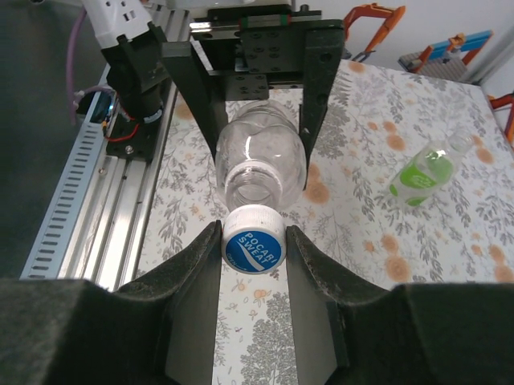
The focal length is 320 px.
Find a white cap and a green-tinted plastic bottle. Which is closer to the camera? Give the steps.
White cap: at (254, 228), depth ≈ 13.2 cm
Green-tinted plastic bottle: at (432, 168), depth ≈ 45.4 cm
Compare the depths: 13.2 < 45.4
Closer to the camera: white cap
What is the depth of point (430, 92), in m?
0.72
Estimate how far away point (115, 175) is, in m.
0.47
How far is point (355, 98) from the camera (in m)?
0.67
